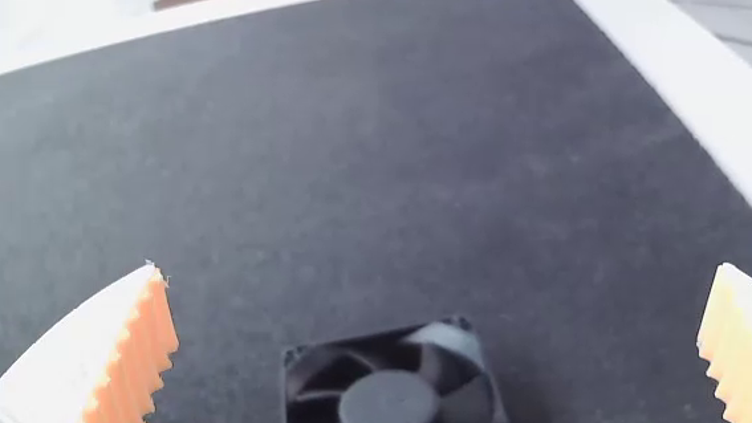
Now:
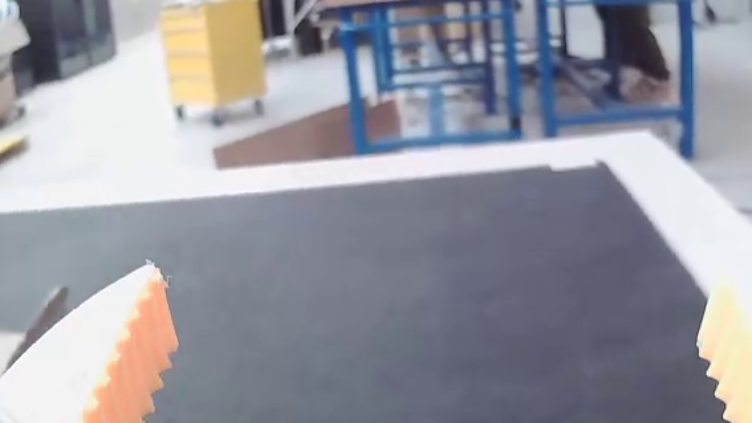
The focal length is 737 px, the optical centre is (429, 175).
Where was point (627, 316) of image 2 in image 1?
[575, 112]
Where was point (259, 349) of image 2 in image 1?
[192, 173]
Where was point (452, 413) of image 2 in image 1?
[393, 218]
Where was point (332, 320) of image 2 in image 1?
[265, 135]
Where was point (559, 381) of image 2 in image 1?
[505, 179]
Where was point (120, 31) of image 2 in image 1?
out of view
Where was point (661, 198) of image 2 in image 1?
[604, 1]
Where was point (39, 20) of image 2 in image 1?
out of view
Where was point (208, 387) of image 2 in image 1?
[142, 220]
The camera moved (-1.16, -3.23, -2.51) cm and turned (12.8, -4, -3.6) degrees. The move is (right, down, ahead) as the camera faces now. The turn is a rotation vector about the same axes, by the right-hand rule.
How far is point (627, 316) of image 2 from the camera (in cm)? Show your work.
Match in image 1: (575, 112)
Lens distortion: too large to triangulate
Depth ≈ 59.2 cm
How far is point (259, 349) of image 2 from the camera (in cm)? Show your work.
Match in image 1: (192, 173)
Lens distortion: too large to triangulate
Depth ≈ 59.0 cm
